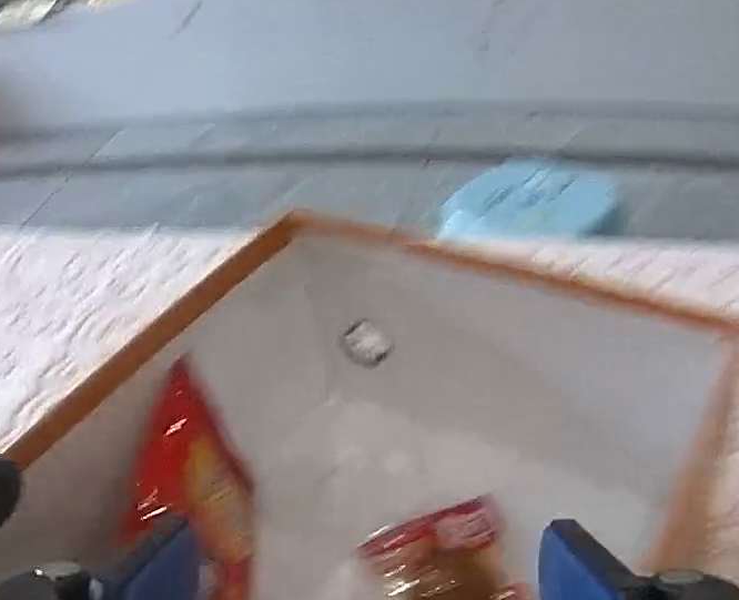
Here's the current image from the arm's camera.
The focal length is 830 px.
At what distance from the camera does the TV cabinet located at (x=441, y=44) appear (inches)?
65.6 inches.
the depth at point (x=512, y=346) (inches)?
14.2 inches.
What's the range from the camera to point (x=293, y=180) (inches)?
62.4 inches.
